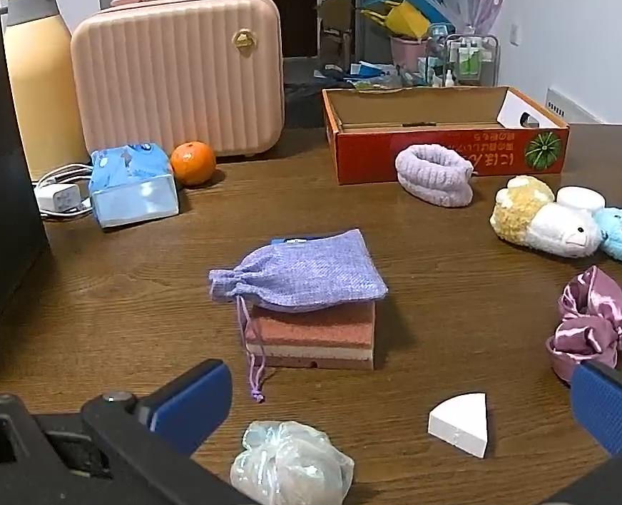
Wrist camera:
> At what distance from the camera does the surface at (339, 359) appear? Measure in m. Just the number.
0.404
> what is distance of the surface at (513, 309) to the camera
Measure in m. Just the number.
0.455
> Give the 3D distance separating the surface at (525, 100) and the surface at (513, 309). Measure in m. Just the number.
0.485
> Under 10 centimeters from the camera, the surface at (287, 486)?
No
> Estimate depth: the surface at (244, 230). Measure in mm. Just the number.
604
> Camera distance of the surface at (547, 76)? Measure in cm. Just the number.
172.1
